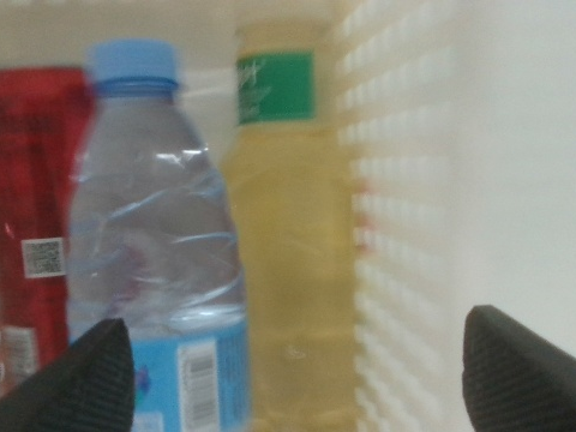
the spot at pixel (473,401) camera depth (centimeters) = 11.6
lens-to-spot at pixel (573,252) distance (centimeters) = 29.4
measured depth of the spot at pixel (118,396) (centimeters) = 10.9
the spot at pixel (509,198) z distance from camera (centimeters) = 28.9
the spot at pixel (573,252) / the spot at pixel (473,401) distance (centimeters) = 21.2
